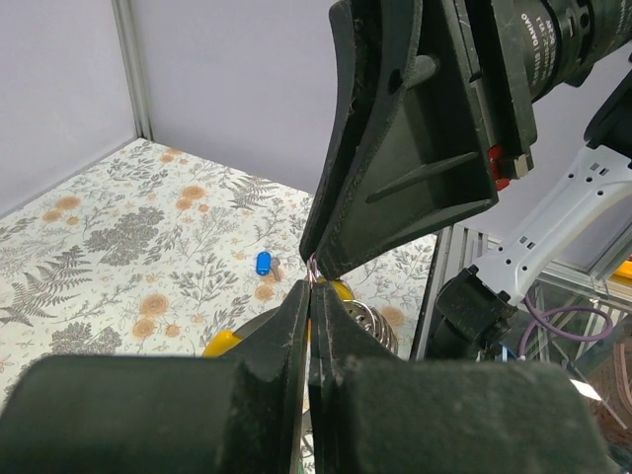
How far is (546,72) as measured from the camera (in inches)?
6.40

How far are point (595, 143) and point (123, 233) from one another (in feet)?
2.24

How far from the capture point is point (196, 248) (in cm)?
64.8

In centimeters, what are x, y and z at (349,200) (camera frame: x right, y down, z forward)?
(1.2, -1.6, 15.0)

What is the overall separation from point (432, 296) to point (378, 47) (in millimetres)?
529

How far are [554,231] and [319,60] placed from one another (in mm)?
486

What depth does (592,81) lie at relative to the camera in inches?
22.03

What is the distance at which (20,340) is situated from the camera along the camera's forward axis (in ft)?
1.60

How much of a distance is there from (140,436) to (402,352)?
557 millimetres

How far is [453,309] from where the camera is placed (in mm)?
471

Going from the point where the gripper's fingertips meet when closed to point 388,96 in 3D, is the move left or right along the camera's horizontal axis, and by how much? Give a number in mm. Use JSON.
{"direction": "right", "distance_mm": 30}

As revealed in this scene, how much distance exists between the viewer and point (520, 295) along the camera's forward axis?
17.28 inches

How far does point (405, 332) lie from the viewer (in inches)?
22.74

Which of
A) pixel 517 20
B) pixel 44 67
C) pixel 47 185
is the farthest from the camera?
pixel 47 185

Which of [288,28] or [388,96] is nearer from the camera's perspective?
[388,96]

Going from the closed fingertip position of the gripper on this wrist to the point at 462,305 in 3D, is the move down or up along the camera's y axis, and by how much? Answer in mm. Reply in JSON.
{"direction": "down", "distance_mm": 58}

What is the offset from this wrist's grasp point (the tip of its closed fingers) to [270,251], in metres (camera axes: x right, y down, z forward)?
(-0.080, -0.003, 0.518)

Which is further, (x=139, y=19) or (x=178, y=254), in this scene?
(x=139, y=19)

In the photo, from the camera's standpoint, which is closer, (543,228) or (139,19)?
(543,228)

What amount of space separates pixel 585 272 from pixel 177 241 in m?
0.76

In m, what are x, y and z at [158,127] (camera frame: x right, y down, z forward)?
(-0.383, -0.275, 0.915)

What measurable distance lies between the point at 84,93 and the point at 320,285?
823 mm

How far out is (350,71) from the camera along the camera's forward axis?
0.543ft

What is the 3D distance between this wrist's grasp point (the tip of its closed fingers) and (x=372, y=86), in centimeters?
9.1

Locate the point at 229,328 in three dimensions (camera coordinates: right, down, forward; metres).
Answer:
(-0.125, 0.121, 0.541)

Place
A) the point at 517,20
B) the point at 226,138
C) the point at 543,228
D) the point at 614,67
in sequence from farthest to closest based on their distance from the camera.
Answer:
the point at 226,138, the point at 614,67, the point at 543,228, the point at 517,20

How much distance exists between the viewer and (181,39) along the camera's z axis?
0.76m
